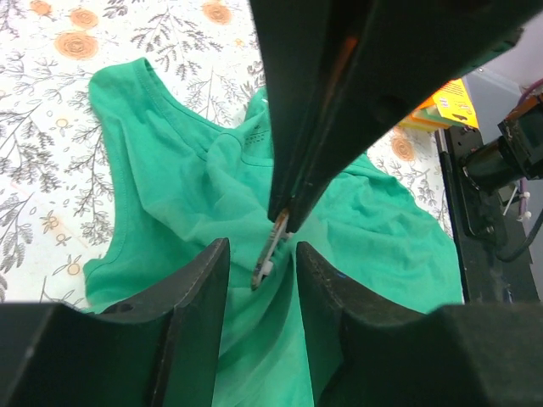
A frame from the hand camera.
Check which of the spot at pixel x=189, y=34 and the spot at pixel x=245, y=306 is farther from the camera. spot at pixel x=189, y=34
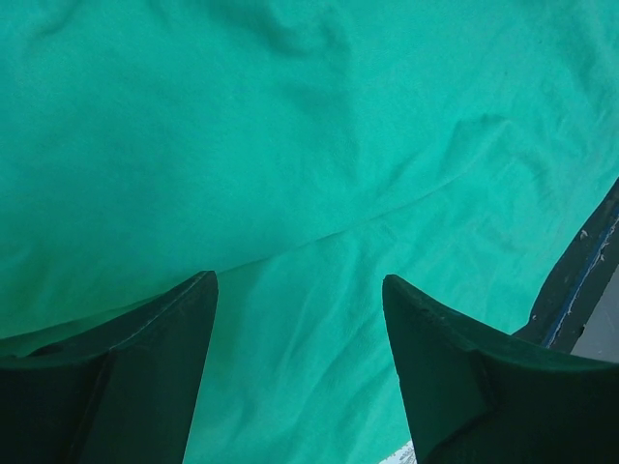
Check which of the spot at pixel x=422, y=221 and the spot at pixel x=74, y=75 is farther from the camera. spot at pixel x=422, y=221
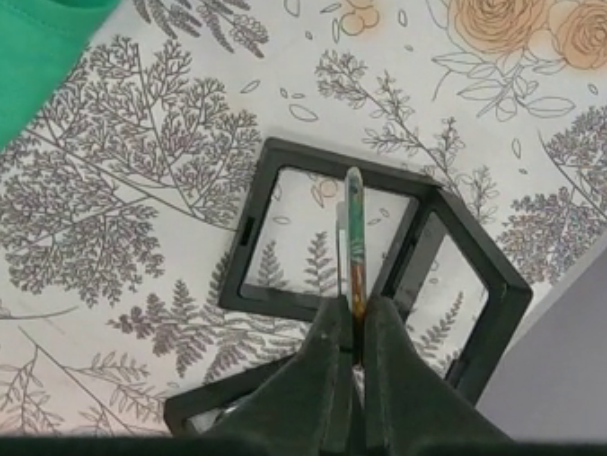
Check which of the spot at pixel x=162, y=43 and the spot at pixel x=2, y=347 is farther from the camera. spot at pixel x=2, y=347
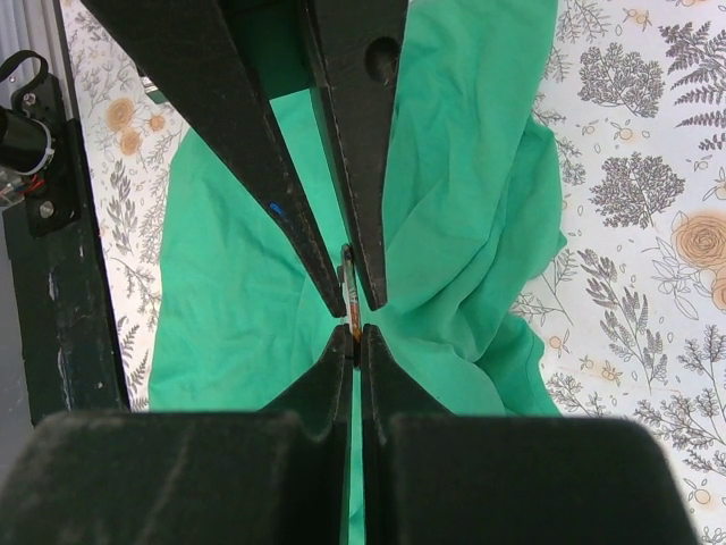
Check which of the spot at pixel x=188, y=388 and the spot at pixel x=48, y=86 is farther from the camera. spot at pixel x=48, y=86
